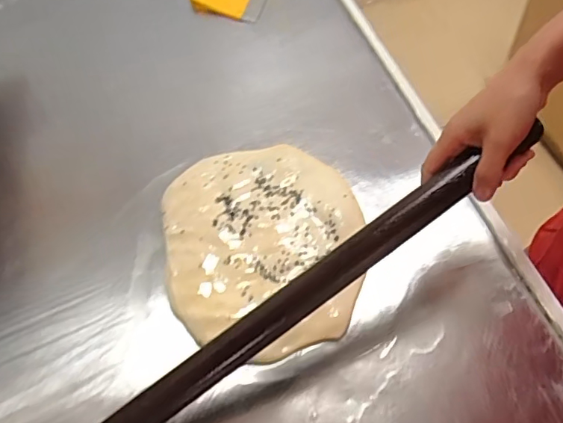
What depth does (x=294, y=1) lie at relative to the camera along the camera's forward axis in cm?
83.5

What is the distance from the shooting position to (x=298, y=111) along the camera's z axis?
69.9 centimetres

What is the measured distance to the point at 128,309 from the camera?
56.1cm

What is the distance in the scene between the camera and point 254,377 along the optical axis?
1.675 ft

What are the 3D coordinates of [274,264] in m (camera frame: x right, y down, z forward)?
(-0.007, 0.057, 0.556)

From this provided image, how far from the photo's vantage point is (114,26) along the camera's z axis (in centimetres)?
83.2

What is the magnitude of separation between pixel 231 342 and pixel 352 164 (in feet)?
0.970

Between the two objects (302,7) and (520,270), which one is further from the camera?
(302,7)

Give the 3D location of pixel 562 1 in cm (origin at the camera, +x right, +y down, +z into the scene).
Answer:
(57.8, -43.0, 100.0)

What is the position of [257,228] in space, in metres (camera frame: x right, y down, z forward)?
(-0.026, 0.018, 0.583)

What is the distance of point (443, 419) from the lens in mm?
479

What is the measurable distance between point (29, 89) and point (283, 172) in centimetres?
52.0

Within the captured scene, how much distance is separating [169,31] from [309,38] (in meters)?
0.228

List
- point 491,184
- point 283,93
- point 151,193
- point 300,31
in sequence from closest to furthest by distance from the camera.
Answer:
1. point 491,184
2. point 151,193
3. point 283,93
4. point 300,31

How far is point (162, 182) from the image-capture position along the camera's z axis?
0.639 m

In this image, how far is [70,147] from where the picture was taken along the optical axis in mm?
860

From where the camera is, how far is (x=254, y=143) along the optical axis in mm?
673

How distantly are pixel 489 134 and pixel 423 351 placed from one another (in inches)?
8.85

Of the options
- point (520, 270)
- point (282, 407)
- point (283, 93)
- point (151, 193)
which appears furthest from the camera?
point (283, 93)

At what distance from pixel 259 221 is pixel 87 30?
1.644 feet

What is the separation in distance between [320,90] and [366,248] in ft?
1.119

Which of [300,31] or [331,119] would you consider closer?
[331,119]
